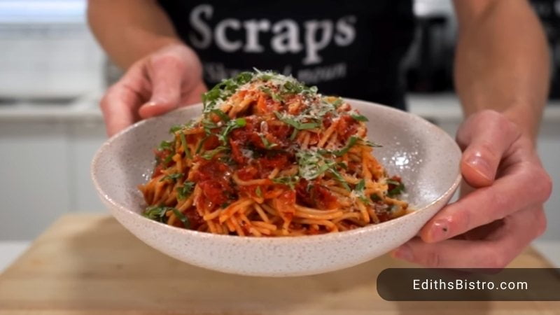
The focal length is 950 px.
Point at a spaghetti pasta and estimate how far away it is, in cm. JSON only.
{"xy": [271, 165], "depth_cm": 57.0}
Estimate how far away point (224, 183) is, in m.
0.575
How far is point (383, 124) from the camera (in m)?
0.686
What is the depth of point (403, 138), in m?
0.676
